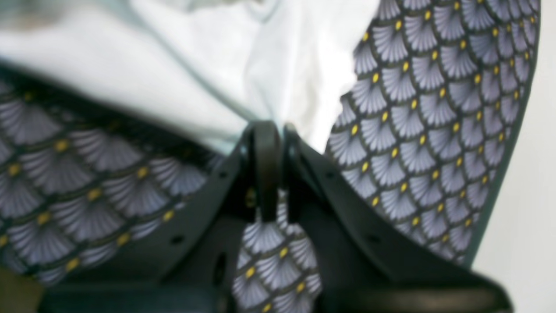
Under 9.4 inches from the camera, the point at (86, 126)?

yes

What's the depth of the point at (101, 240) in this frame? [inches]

5.1

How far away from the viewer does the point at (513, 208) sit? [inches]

8.7

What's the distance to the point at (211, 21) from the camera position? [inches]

4.9

